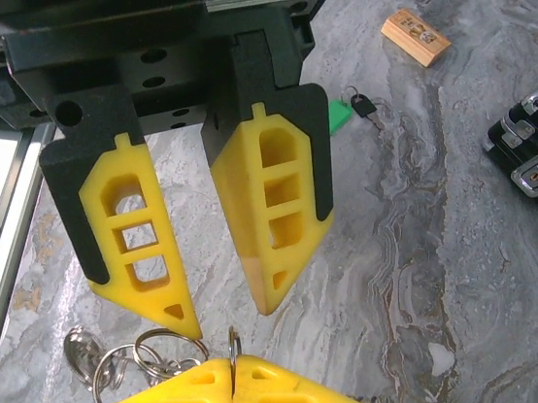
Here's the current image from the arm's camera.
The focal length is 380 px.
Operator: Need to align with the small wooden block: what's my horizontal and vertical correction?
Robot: 17.0 cm to the right / 9.6 cm up.
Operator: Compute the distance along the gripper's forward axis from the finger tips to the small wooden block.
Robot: Approx. 34.1 cm.
